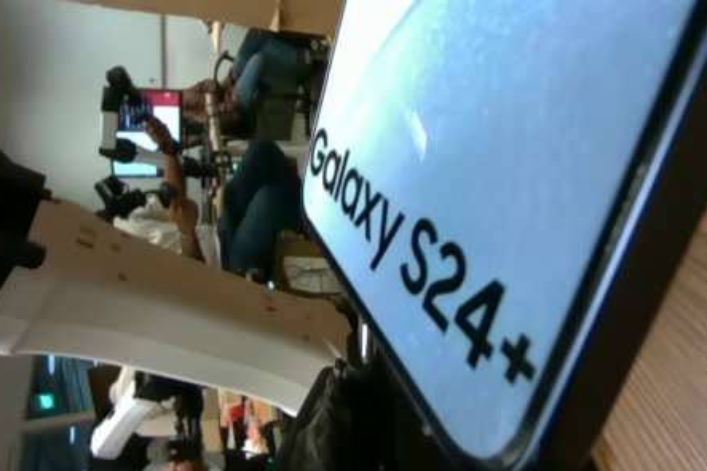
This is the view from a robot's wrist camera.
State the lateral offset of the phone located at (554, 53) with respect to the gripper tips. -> From here, 15mm to the right.
